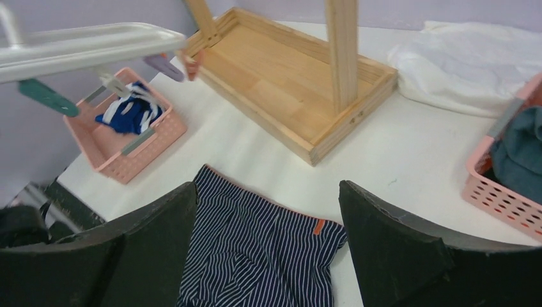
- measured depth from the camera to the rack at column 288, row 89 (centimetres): 63.7
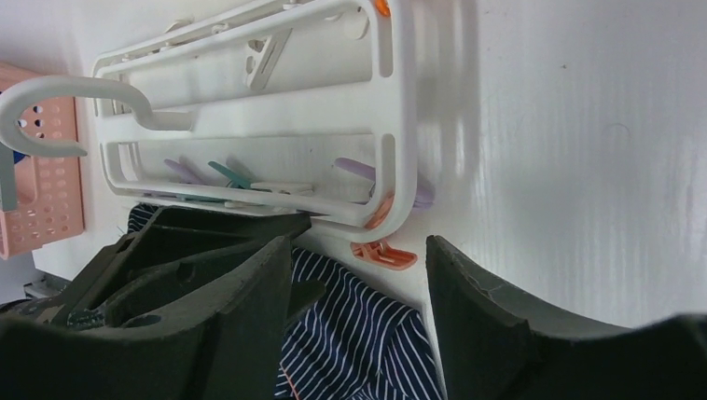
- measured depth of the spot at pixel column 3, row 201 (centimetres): 43.3
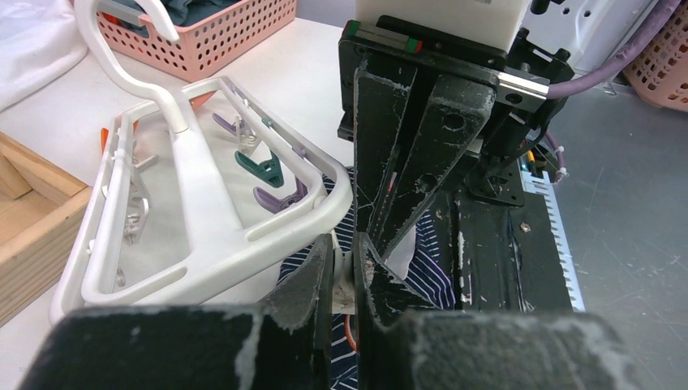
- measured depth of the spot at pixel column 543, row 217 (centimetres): 41.5
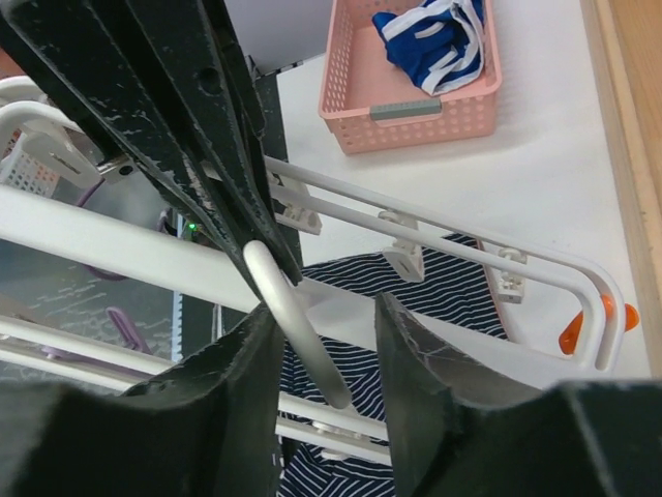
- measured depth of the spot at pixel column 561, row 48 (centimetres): 58.3
